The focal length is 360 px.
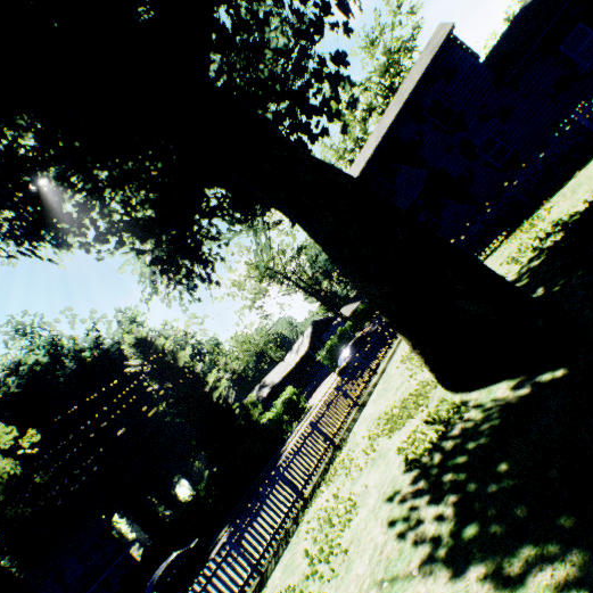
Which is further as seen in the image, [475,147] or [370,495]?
[475,147]

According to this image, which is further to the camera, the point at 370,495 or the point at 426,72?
the point at 426,72

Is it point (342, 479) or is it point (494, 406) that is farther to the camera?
point (342, 479)

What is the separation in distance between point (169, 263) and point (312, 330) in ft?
141

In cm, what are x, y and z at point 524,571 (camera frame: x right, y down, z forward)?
(204, 248, 318)

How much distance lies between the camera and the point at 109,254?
41.3ft

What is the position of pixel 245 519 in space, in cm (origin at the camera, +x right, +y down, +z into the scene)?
(-149, 647, 1009)

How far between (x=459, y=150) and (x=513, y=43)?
5.24 meters

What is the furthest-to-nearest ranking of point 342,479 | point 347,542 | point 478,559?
1. point 342,479
2. point 347,542
3. point 478,559

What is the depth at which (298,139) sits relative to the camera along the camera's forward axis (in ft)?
49.5

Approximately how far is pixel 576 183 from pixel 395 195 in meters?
11.8

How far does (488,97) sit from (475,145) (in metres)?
2.21

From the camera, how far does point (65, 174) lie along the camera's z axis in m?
11.7

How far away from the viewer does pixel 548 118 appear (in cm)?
1870

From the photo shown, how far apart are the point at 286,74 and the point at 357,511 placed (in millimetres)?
14813

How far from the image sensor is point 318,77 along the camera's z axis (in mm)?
15057

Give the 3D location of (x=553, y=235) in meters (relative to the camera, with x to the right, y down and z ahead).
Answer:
(6.78, -1.58, 9.95)

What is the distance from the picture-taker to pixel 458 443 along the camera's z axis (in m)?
5.90

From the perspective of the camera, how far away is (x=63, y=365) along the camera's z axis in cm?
4549

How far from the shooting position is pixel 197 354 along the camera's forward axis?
190 ft

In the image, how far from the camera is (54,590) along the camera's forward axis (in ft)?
103

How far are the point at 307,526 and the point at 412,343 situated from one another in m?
5.54

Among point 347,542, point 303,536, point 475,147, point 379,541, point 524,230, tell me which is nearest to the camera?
point 379,541
